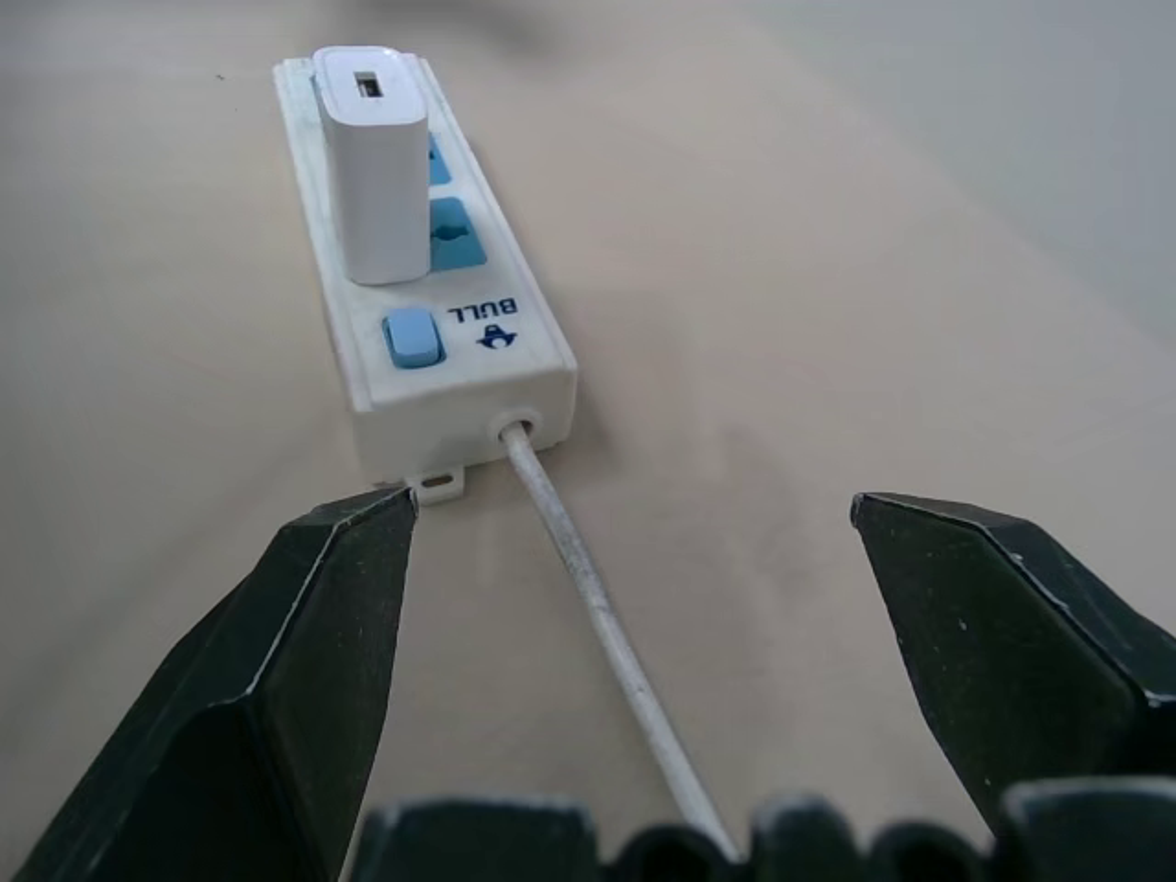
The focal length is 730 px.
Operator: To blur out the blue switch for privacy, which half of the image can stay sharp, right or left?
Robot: right
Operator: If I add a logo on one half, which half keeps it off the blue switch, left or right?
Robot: right
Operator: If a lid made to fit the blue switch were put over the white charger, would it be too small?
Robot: yes
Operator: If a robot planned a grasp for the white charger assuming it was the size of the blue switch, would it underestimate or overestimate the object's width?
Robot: underestimate
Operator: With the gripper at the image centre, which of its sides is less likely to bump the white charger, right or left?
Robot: right
